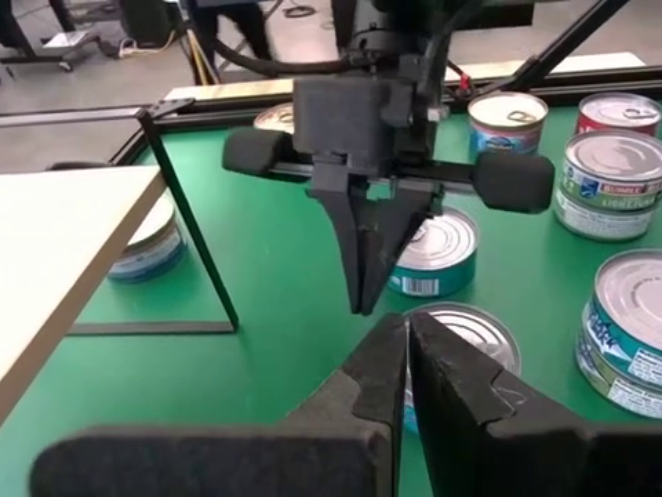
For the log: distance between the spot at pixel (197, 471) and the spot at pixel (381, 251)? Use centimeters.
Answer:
22.5
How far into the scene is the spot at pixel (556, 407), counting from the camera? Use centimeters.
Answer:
5.9
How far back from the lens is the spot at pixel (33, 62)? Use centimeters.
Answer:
405.8
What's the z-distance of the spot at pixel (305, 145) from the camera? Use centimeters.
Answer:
21.2
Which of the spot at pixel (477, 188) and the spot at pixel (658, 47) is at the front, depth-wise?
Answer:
spot at pixel (477, 188)
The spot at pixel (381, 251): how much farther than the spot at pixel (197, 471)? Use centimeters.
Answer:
22.1
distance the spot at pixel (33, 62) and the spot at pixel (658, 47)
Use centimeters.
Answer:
486.2
